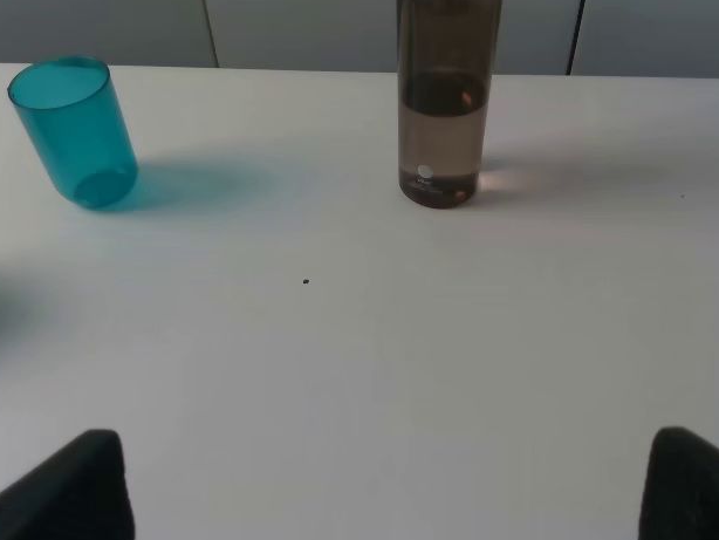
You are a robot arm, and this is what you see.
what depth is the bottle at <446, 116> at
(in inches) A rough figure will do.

19 inches.

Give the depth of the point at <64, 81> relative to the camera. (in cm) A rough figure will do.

52 centimeters.

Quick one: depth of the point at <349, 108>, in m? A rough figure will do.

0.63 meters.

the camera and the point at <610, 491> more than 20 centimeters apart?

Yes.

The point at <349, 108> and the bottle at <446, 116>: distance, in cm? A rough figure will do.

18 centimeters.

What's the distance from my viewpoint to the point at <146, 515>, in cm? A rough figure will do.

38 centimeters.

